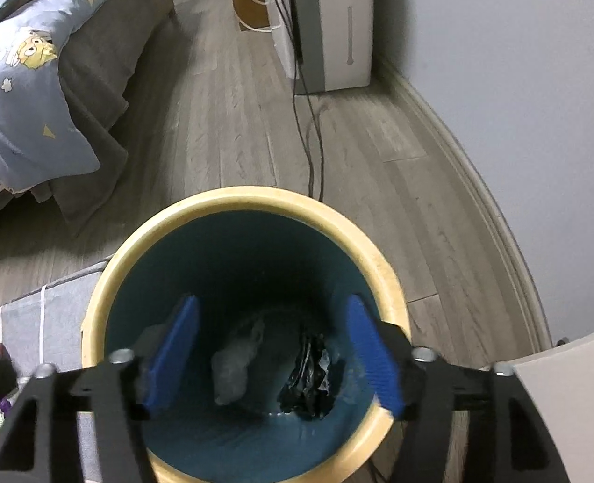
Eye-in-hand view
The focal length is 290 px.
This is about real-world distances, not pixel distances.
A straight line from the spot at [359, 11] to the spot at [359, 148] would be 361 millimetres long.
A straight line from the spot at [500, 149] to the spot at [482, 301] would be 266 millimetres long.
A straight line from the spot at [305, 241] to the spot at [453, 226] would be 394 millimetres long.
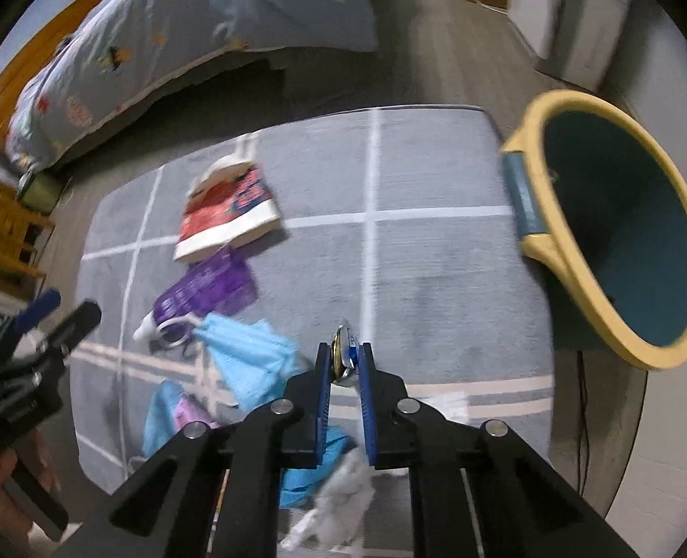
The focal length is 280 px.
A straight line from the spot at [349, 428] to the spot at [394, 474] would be 43 millimetres long.
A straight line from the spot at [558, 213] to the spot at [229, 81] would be 952 millimetres long.
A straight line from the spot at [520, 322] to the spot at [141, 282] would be 327 millimetres long.
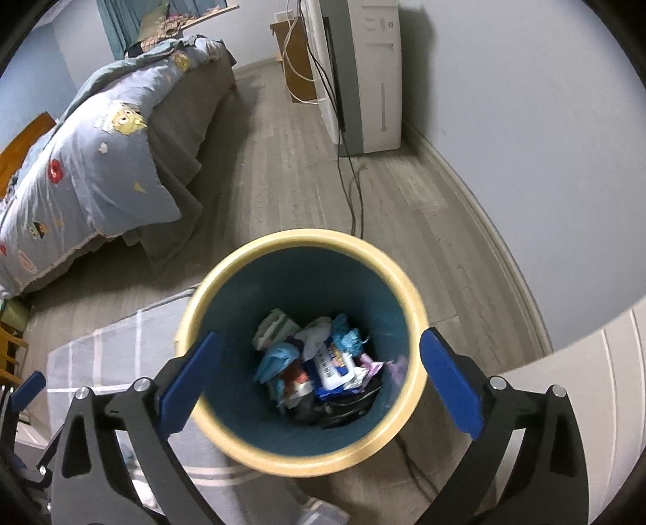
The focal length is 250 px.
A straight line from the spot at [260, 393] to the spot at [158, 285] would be 500 millimetres long.
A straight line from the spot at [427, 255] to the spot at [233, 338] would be 455 millimetres long.
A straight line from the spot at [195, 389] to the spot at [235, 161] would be 982 millimetres long.
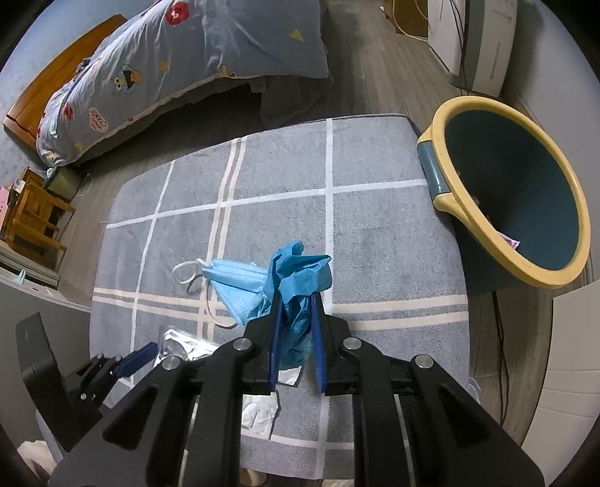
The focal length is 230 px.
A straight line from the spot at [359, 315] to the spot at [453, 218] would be 130 millimetres long.
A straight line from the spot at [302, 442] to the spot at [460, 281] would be 200 millimetres long.
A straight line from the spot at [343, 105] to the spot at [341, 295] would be 632 millimetres long.
